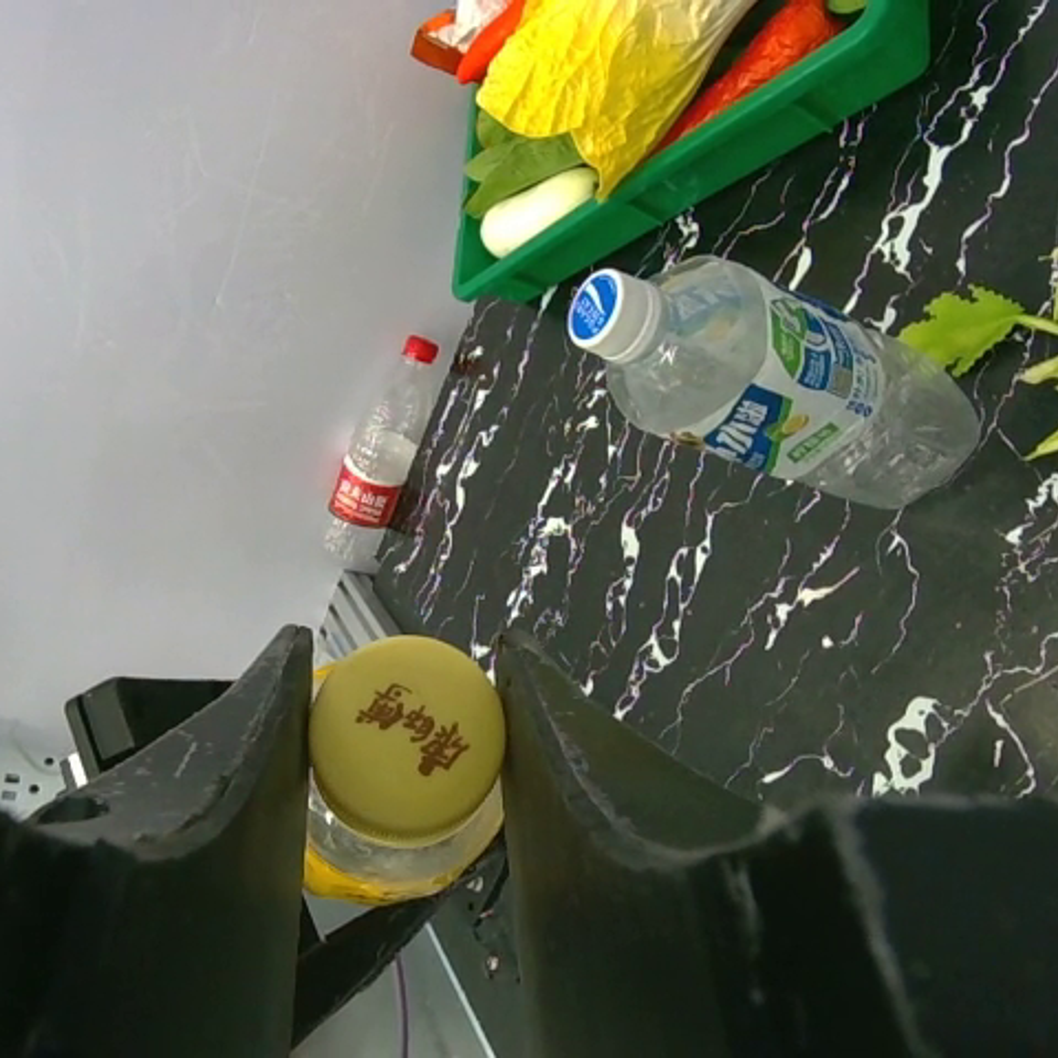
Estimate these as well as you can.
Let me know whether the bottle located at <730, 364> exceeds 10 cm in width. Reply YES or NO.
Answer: NO
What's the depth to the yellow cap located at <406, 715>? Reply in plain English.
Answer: Roughly 12.6 cm.
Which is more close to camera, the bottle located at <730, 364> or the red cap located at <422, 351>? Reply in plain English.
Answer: The bottle is nearer the lens.
